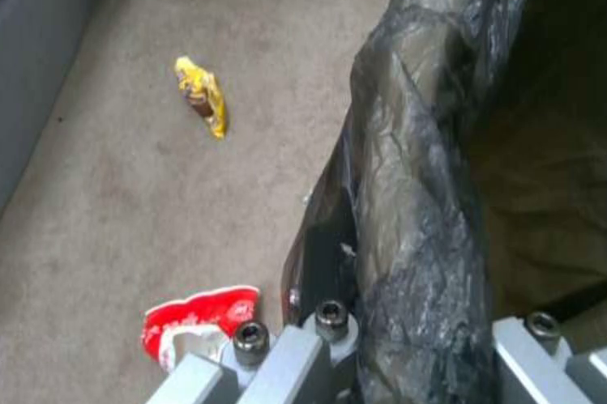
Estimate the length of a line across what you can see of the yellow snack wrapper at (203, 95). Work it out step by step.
Physical size ≈ 6.4 cm
Edges: (191, 104), (217, 86)
Apparent size = √((217 - 191)² + (104 - 86)²) = 32 px
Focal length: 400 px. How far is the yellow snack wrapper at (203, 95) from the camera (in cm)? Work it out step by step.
Distance = focal length · physical size / apparent size = 400 · 6.4 / 32 = 80.0 cm
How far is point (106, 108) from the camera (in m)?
0.85
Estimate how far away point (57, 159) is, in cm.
78.4
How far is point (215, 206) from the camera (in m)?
0.69
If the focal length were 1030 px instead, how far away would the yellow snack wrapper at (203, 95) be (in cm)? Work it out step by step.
Distance = focal length · physical size / apparent size = 1030 · 6.4 / 32 = 206.0 cm
